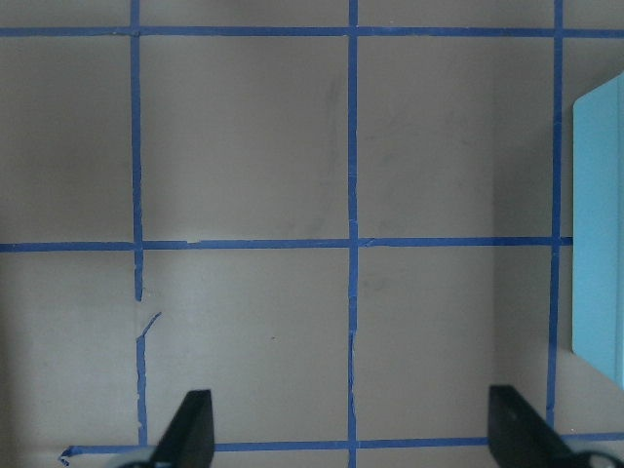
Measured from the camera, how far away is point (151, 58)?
50.6cm

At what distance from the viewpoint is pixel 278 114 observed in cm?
51.3

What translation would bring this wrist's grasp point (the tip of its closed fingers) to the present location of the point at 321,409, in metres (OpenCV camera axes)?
(-0.003, 0.150, 0.374)

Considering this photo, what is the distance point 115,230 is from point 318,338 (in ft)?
0.86

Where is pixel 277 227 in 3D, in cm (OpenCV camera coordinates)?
(-4.2, -0.7, 52.1)

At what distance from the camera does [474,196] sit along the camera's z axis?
524 mm

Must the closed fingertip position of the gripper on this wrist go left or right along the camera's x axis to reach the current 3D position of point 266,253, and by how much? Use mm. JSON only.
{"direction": "left", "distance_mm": 66}

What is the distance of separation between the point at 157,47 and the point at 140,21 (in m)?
0.03

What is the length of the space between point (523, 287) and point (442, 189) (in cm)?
15.0

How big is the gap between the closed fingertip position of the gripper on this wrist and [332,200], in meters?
0.37

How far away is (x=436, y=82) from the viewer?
51.6 centimetres

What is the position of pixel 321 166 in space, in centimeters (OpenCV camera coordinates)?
(0.8, -7.8, 51.8)

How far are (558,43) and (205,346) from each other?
21.09 inches

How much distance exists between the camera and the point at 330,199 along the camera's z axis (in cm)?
52.0

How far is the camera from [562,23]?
51.6 cm

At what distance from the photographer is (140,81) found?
50.7cm

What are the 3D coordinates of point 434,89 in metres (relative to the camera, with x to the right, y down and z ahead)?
(0.137, -0.165, 0.516)

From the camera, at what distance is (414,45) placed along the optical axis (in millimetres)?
513

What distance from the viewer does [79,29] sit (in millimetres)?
502

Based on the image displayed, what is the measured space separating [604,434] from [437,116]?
1.424 feet

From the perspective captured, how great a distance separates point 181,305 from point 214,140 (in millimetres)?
193

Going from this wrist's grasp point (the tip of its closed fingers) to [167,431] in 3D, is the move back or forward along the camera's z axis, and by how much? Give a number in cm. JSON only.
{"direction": "back", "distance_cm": 4.0}
